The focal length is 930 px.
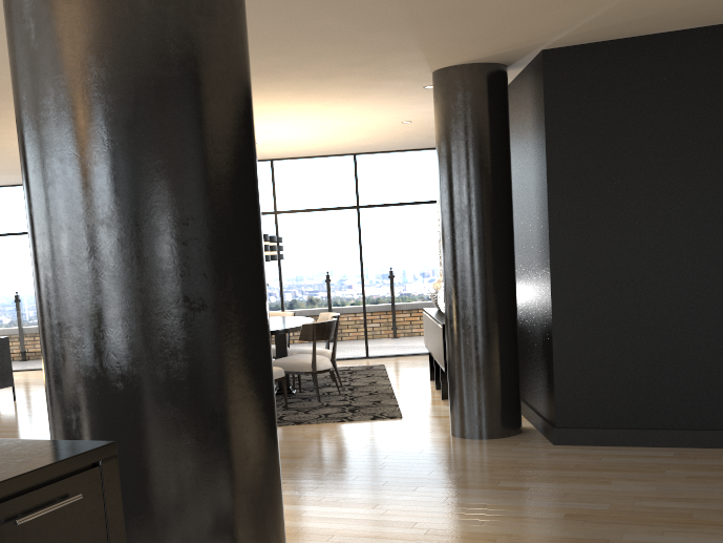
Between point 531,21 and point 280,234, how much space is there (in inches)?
285

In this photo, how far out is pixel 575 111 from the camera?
643 cm

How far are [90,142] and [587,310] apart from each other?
411cm

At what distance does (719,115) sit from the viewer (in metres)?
6.11

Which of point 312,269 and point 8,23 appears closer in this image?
point 8,23

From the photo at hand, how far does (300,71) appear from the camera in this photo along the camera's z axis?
22.0 ft

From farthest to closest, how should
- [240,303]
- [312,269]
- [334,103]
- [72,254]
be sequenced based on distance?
[312,269] → [334,103] → [240,303] → [72,254]

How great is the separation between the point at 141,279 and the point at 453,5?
8.81ft

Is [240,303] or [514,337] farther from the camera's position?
[514,337]

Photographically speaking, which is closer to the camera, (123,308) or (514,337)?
(123,308)

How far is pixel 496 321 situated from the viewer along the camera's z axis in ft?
22.6

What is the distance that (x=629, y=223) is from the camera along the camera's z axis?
633 centimetres

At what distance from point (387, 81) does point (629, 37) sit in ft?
6.10

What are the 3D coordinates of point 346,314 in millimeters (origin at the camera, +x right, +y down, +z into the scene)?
(-200, 587, 12555)

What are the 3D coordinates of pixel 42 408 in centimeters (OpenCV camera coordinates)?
(-346, 147, 989)

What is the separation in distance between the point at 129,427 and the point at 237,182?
1.00 m

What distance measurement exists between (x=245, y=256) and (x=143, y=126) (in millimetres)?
599

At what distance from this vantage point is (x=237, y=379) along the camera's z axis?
11.4ft

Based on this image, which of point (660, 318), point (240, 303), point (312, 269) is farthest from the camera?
point (312, 269)

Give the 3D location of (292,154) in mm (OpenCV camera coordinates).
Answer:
(-895, -1484, 12150)

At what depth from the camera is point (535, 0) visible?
5188 millimetres

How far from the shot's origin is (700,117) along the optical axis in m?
6.15

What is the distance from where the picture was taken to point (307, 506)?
532cm
